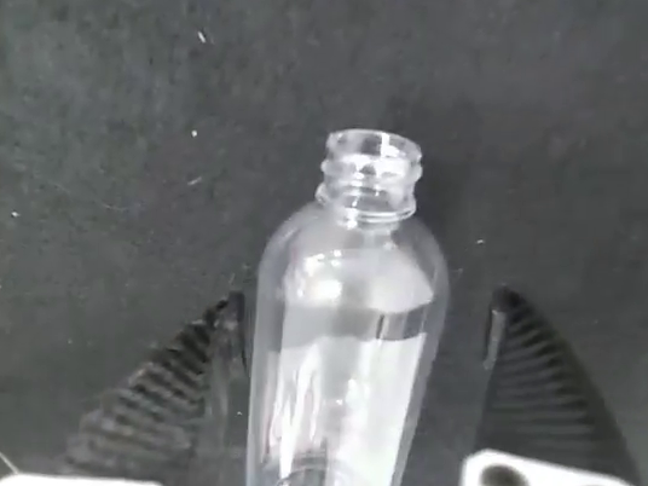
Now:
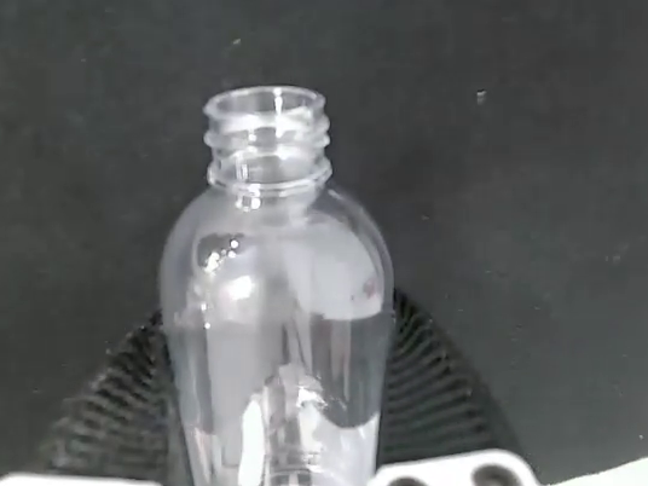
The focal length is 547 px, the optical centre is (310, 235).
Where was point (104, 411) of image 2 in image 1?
on the gripper
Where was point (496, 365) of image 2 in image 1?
out of view
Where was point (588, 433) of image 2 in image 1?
out of view
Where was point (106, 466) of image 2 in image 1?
on the gripper
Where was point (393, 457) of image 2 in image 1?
on the gripper
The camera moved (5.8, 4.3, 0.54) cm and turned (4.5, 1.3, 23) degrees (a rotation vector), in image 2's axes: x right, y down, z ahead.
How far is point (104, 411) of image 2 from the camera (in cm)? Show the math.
Same point in image 1: it moves with the camera, so can't triangulate
Depth by eye ≈ 9.3 cm
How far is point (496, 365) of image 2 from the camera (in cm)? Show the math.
Same point in image 1: out of view, so can't triangulate
Depth by eye ≈ 18.1 cm
